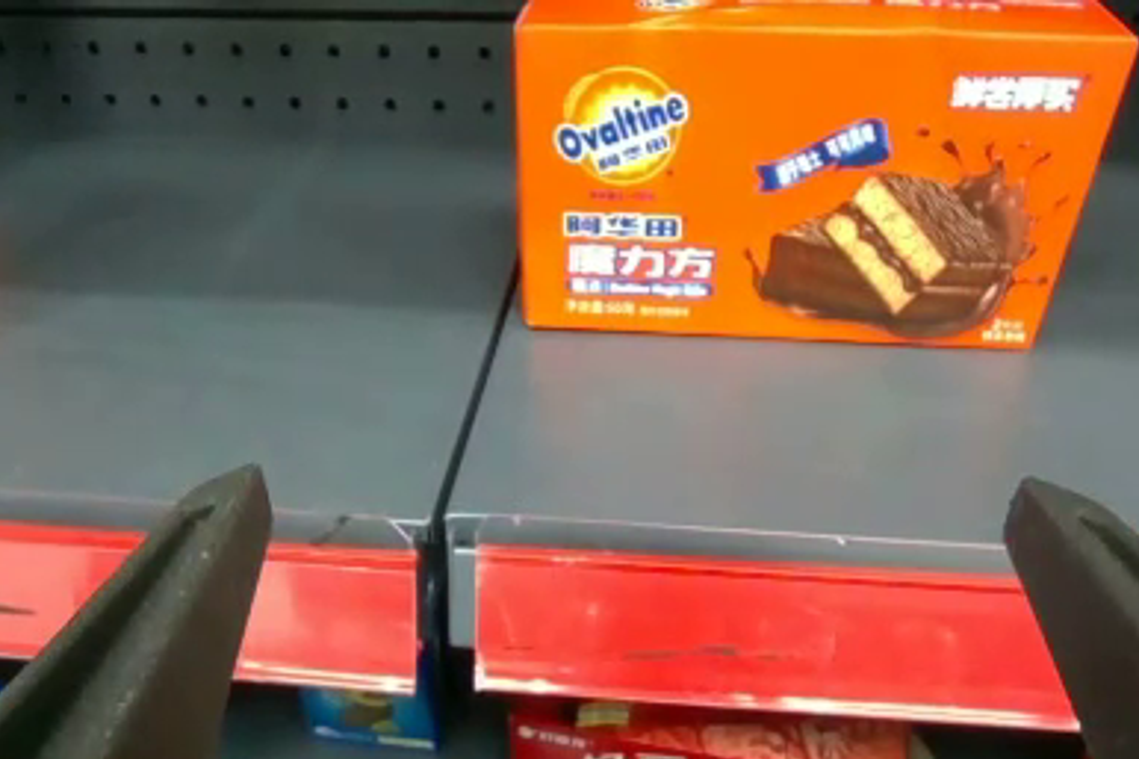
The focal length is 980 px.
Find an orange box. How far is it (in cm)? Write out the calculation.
Location: (821, 178)
Edge pixels: (517, 175), (1096, 175)
Size in pixels = 1096 - 517 = 579 px
True size: about 16.7 cm
Depth = focal length * true size / size in pixels = 980 * 16.7 / 579 = 28.3 cm
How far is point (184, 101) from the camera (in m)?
0.464
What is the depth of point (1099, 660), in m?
0.100
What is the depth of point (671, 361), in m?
0.312
